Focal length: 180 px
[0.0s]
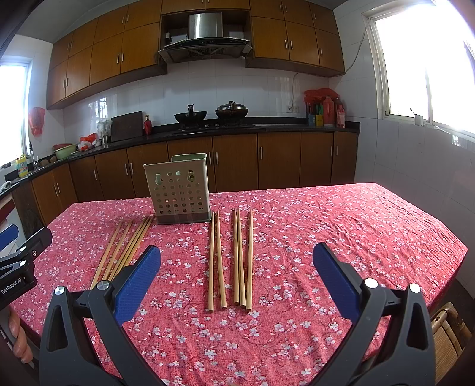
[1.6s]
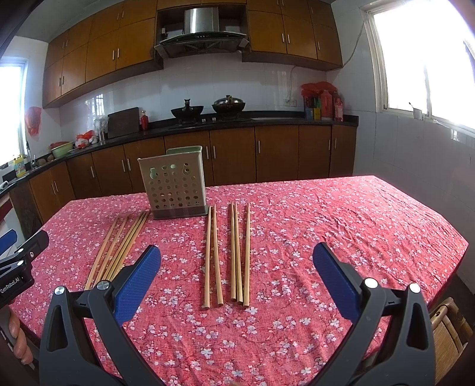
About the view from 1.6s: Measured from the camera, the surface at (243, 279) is 22.9 cm away.
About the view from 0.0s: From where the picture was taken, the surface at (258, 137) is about 147.0 cm away.
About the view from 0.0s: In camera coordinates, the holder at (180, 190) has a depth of 36.4 cm.
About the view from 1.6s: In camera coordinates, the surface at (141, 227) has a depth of 34.8 cm.
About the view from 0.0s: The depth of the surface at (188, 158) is 39.3 cm.
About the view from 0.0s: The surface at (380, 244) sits 26.7 cm from the camera.
